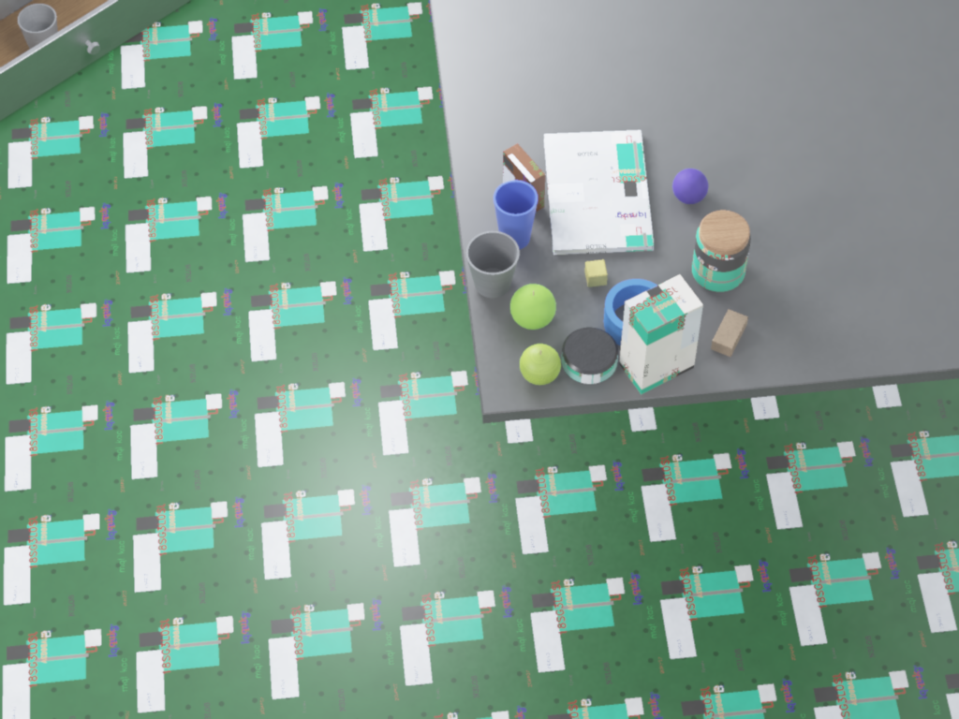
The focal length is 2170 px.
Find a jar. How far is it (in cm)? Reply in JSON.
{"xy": [721, 251], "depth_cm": 328.3}
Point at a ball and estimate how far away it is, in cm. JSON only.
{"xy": [690, 186], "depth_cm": 342.0}
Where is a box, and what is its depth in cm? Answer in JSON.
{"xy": [660, 333], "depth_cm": 315.4}
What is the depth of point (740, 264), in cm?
332.1
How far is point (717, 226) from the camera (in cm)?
330.4
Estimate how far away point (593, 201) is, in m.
3.452
